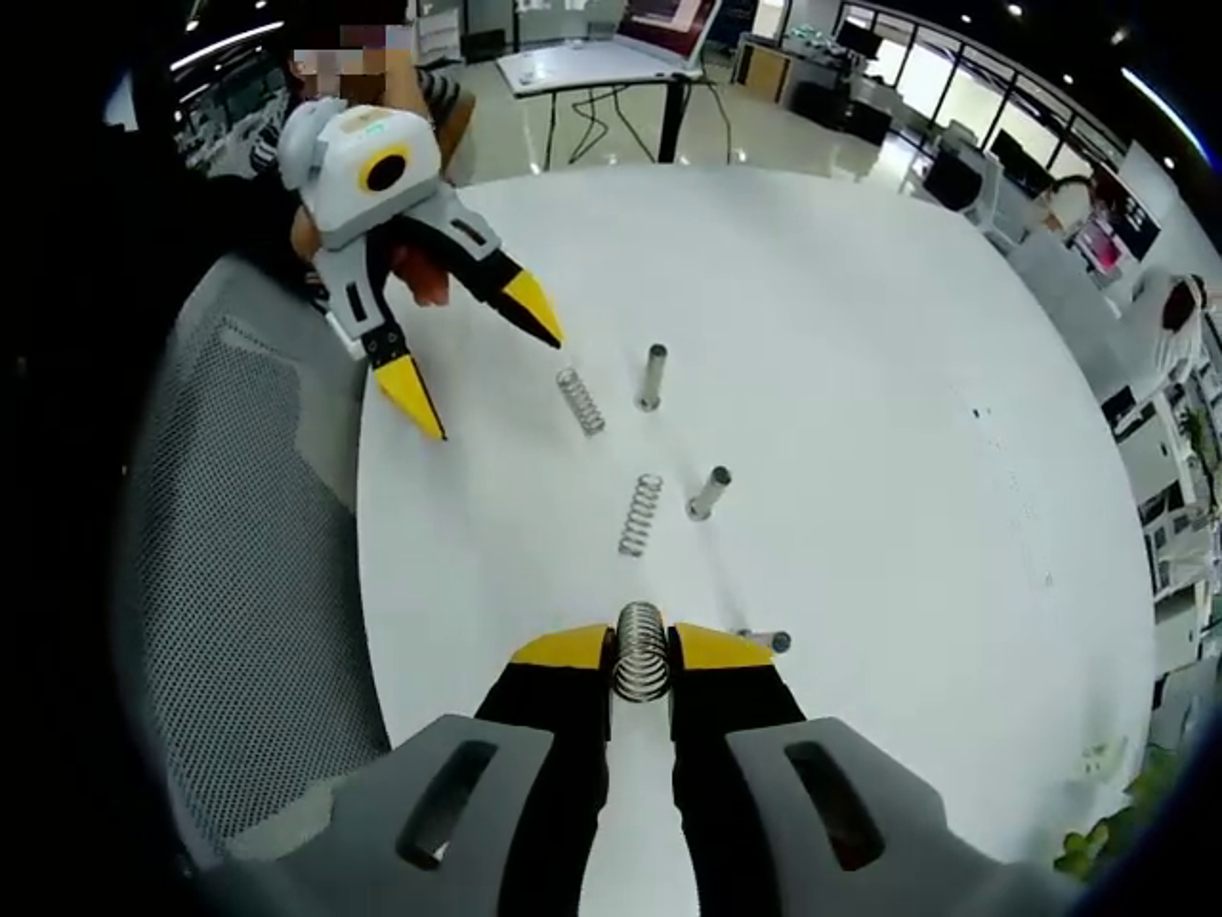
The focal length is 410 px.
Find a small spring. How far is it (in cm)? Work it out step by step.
Location: (646, 495)
Endpoints: (629, 554), (652, 475)
Size in the image = √((652 − 629)² + (554 − 475)²) = 82 px
True size ≈ 5.5 cm
Distance = focal length × true size ÷ size in the image = 410 × 5.5 ÷ 82 = 27.5 cm
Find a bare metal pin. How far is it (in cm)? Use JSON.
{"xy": [701, 505], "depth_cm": 24.0}
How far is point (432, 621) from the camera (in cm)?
21.6
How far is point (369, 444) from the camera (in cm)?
26.7
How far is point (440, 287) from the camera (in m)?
0.226
